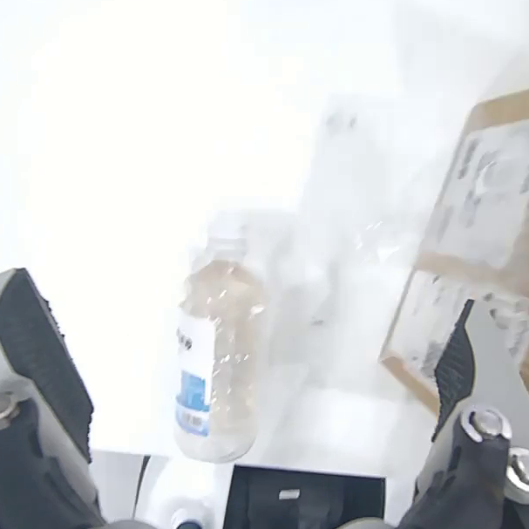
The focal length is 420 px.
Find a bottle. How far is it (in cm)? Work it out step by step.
Position in the image: (223, 303)
Edge pixels: (212, 461), (227, 215)
Span in the image = √((227 − 212)² + (461 − 215)²) = 246 px
True span ≈ 19.0 cm
Depth = focal length × true span / span in the image = 420 × 19.0 / 246 = 32.4 cm
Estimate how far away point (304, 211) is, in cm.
34.0
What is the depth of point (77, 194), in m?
0.310
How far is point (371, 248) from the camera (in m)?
0.357
